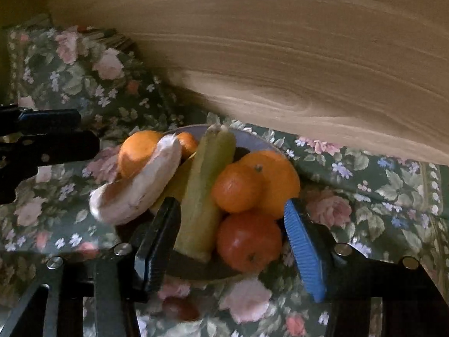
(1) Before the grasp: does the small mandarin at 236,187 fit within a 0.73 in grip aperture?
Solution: Nope
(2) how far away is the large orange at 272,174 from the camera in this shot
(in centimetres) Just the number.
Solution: 19.5
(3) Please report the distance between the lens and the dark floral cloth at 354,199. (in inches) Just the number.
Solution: 9.6
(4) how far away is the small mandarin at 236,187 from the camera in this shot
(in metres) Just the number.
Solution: 0.167
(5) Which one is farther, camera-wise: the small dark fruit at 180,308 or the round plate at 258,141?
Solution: round plate
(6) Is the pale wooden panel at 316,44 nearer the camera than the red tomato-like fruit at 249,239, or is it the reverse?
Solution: red tomato-like fruit
